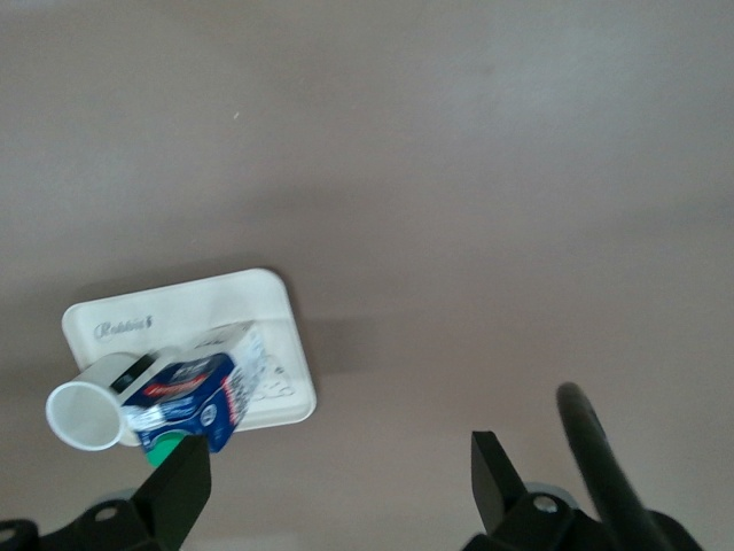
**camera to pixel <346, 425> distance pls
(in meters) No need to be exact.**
0.61

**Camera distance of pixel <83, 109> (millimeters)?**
508

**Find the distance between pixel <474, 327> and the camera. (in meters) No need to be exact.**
0.56

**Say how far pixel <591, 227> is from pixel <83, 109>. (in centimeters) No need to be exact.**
60

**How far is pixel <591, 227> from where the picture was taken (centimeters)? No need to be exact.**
51

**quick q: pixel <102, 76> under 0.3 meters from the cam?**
no

